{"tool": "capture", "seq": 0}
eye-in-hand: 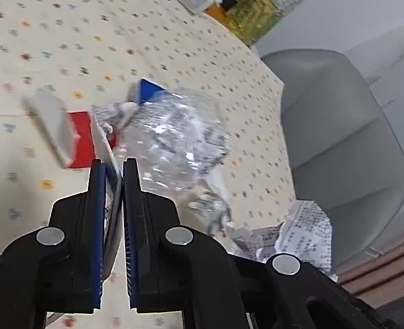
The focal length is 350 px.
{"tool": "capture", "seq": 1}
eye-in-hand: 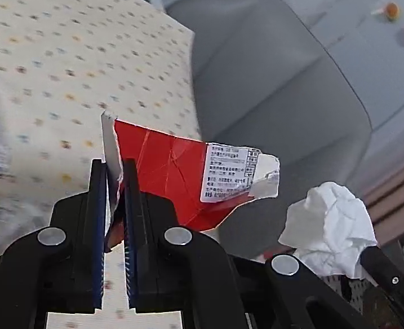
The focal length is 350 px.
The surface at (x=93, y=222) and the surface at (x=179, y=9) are fifty-nine centimetres apart.
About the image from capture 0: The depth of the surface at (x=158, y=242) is nine centimetres.
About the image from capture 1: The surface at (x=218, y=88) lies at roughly sixty-six centimetres from the camera.
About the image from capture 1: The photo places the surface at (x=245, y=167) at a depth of seventeen centimetres.
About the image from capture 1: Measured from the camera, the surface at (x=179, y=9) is fifty-nine centimetres away.
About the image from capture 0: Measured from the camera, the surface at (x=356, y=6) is one hundred six centimetres away.
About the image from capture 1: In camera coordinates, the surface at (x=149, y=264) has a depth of eight centimetres.
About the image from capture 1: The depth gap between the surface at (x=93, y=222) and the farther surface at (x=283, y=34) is fifty-five centimetres.
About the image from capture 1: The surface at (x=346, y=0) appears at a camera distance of one hundred eight centimetres.
